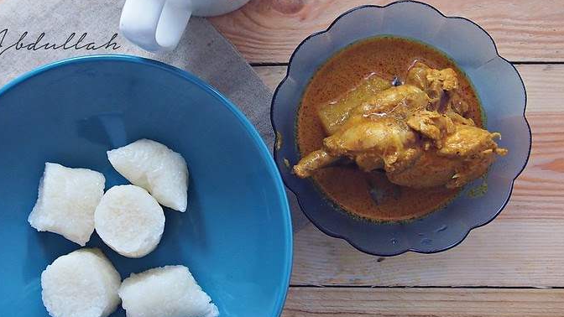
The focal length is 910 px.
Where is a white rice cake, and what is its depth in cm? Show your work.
Pixel: (161, 302)
Opposite edges: (125, 316), (201, 288)
Size in pixels = √((201 − 125)² + (316 − 288)²) = 81 px
True size ≈ 4.1 cm
Depth = focal length × true size ÷ size in pixels = 910 × 4.1 ÷ 81 = 46.1 cm
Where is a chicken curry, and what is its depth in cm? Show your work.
Pixel: (392, 130)
Opposite edges: (298, 113), (506, 152)
Size in pixels = √((506 − 298)² + (152 − 113)²) = 212 px
True size ≈ 11.0 cm
Depth = focal length × true size ÷ size in pixels = 910 × 11.0 ÷ 212 = 47.2 cm
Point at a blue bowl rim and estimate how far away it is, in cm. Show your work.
Pixel: (467, 231)
Opposite edges: (371, 4), (431, 253)
Size in pixels = √((431 − 371)² + (253 − 4)²) = 256 px
True size ≈ 13.5 cm
Depth = focal length × true size ÷ size in pixels = 910 × 13.5 ÷ 256 = 48.0 cm
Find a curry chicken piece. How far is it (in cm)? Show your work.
Pixel: (407, 133)
Opposite edges: (325, 128), (499, 135)
Size in pixels = √((499 − 325)² + (135 − 128)²) = 174 px
True size ≈ 8.8 cm
Depth = focal length × true size ÷ size in pixels = 910 × 8.8 ÷ 174 = 46.0 cm
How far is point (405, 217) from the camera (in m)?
0.49
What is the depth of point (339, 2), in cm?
51.6
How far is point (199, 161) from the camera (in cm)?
49.0
